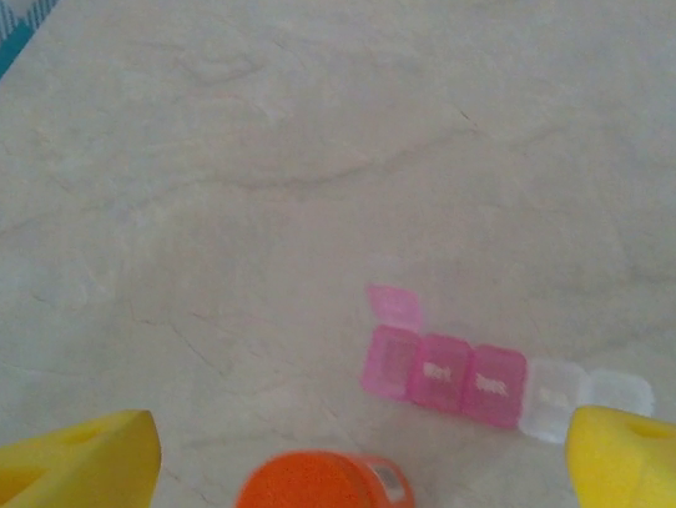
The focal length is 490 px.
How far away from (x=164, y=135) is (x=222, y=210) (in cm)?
10.9

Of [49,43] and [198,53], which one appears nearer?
[198,53]

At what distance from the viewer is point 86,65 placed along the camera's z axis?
1.680 ft

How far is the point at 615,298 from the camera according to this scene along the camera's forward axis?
0.271 metres

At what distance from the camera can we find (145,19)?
0.514m

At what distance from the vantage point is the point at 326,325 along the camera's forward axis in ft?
1.045

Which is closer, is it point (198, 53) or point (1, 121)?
point (198, 53)

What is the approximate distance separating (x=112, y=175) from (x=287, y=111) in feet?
0.548

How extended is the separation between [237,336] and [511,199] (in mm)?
203

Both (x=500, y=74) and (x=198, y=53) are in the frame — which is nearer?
(x=500, y=74)

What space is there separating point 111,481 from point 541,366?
0.728ft

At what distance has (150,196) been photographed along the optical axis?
1.347ft

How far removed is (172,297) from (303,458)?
0.215 metres

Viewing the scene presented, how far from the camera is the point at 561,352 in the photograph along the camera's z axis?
0.883 ft

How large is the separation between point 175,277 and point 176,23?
0.930 ft

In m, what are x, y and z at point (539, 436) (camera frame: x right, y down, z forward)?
(0.100, 0.091, 0.240)

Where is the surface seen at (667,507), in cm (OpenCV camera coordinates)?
(4.4, 3.4, 6.4)

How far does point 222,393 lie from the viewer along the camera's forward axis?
0.322 m

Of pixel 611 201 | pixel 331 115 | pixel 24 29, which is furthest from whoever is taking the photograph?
pixel 24 29

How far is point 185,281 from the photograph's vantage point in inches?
14.41

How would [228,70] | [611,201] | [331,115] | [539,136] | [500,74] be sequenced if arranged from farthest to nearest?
[228,70], [331,115], [500,74], [539,136], [611,201]

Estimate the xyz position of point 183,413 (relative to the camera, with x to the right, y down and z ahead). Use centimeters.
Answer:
(-10.1, 10.5, 32.5)

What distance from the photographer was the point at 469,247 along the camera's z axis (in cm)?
30.9
